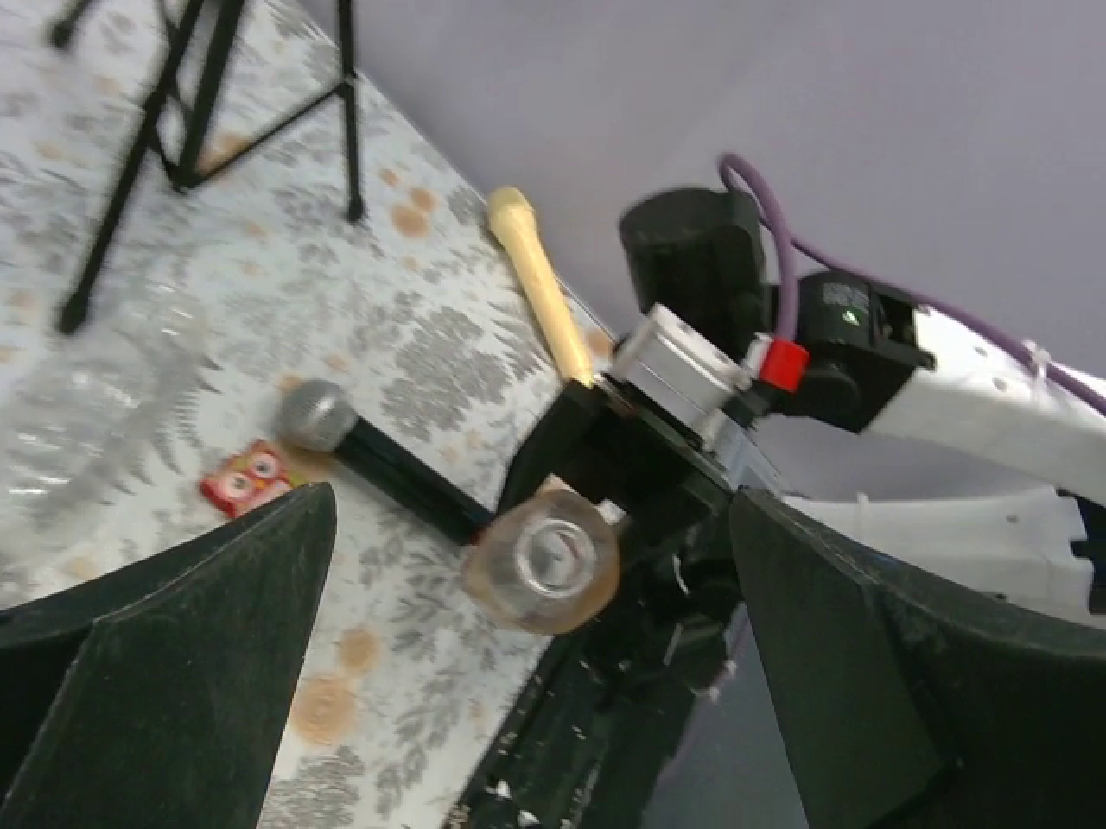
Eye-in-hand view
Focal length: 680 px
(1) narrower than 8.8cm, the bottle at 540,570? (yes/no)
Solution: yes
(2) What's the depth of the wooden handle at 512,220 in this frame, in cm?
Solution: 69.5cm
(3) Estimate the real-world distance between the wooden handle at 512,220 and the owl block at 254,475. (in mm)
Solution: 384mm
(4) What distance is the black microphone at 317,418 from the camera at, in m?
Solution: 0.457m
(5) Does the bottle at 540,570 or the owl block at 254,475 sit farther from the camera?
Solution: the owl block
